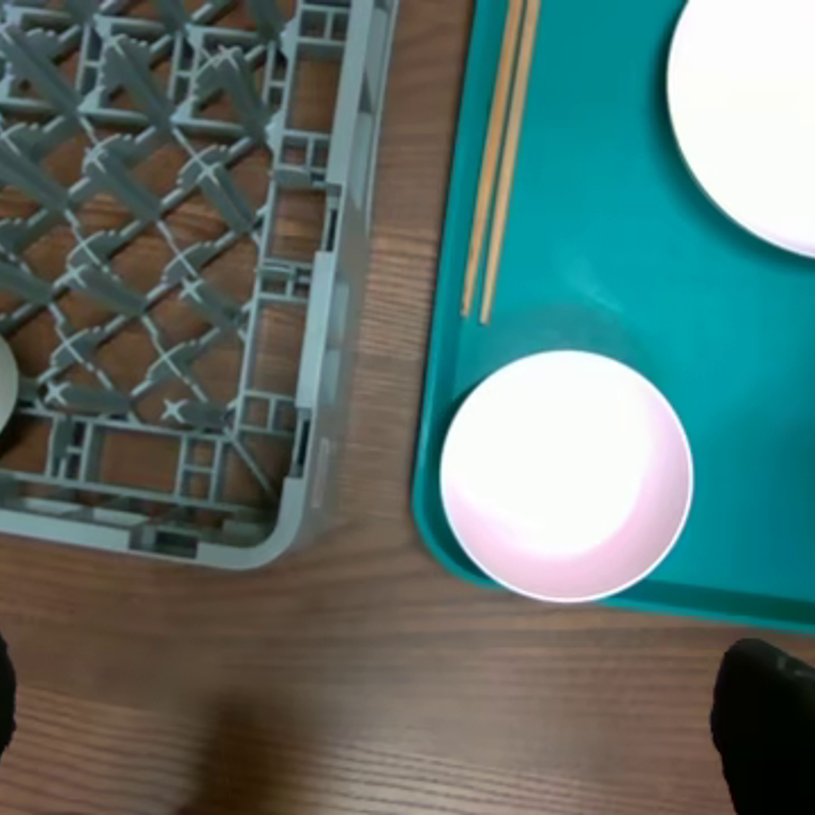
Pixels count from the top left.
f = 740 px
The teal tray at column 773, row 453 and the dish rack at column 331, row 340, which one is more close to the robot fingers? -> dish rack
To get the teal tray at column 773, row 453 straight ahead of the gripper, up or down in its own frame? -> down
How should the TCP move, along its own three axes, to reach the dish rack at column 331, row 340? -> left 16 mm, down 46 mm, forward 239 mm
